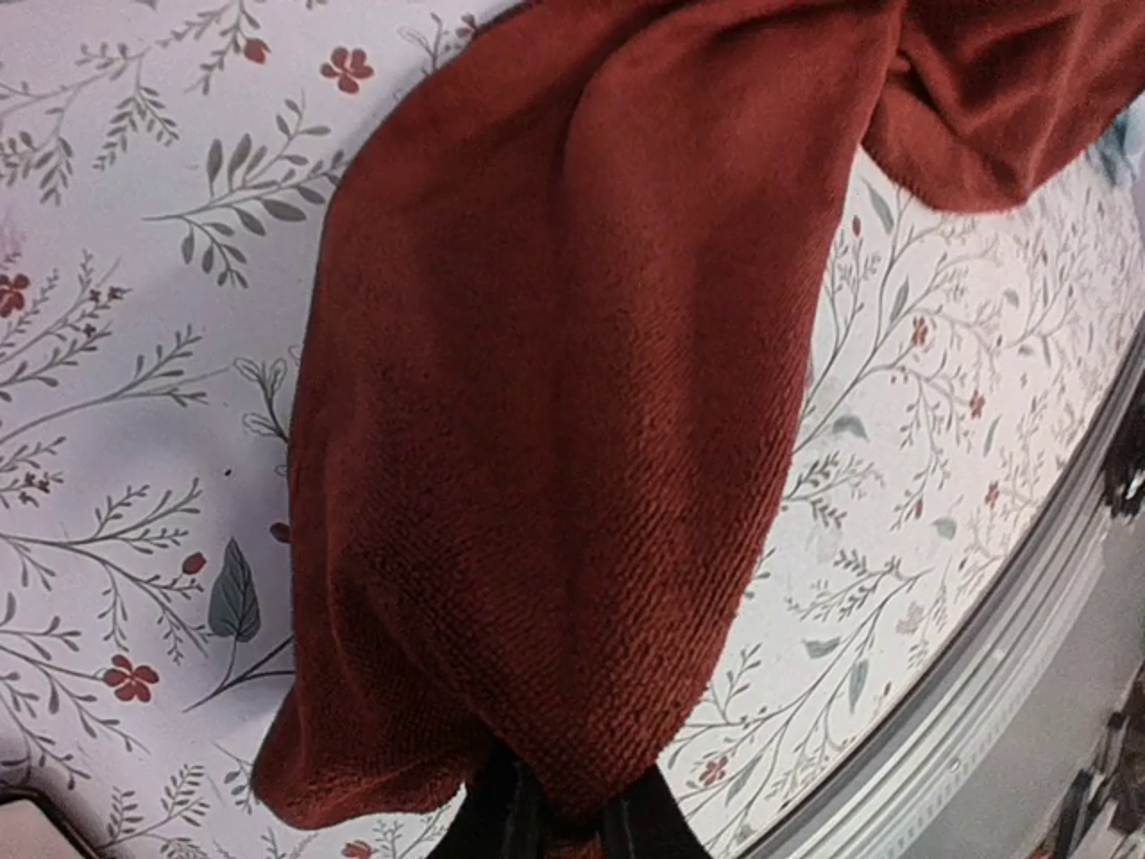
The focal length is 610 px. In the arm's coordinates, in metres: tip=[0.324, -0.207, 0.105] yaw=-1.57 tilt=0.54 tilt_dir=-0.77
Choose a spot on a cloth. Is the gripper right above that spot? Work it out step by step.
Cloth: at (578, 237)
Going straight down, the gripper lands at: (444, 565)
Offset right in the image ≈ 0.029 m
Offset up in the image ≈ 0.096 m
Image right, in the arm's axes = (cos(yaw), sin(yaw)) = (cos(-1.57), sin(-1.57)) = (0.001, -1.000)
Image up, in the arm's axes = (-sin(yaw), cos(yaw)) = (1.000, 0.001)
Move = offset right × image right + offset up × image up = 0.029 × (0.001, -1.000) + 0.096 × (1.000, 0.001) = (0.096, -0.029) m
Target = tip + move = (0.324, -0.207) + (0.096, -0.029) = (0.420, -0.236) m
Length of the move = √(0.096² + (-0.029)²) = 0.100 m
Lined up (within 0.02 m)? 0.100 ≥ 0.02, so no
